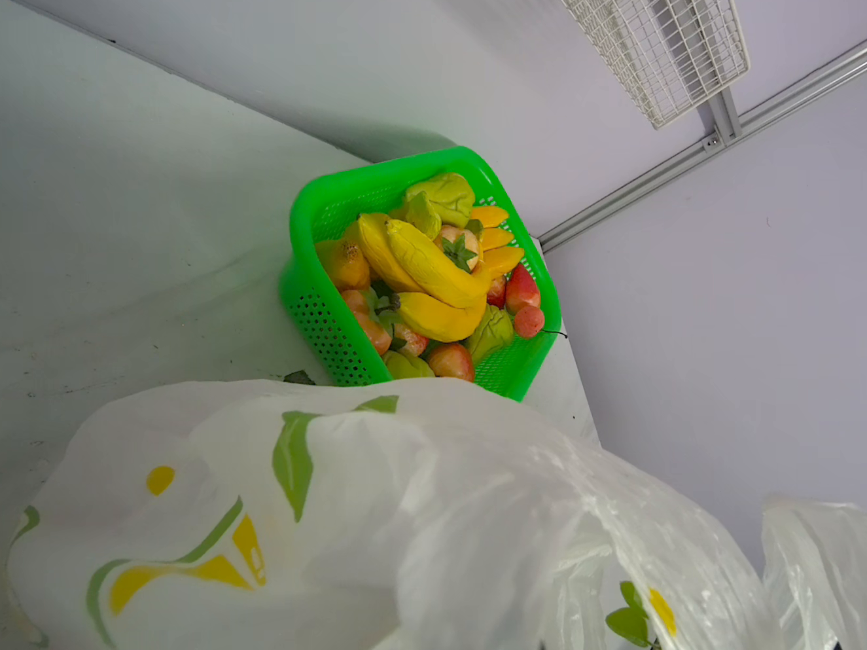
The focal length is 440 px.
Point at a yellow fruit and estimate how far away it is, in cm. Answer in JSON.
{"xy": [367, 232], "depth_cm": 38.6}
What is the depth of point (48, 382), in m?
0.261
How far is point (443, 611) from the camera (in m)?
0.077
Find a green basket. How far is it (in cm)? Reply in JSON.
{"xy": [336, 196], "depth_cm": 36.8}
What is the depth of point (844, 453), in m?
0.677
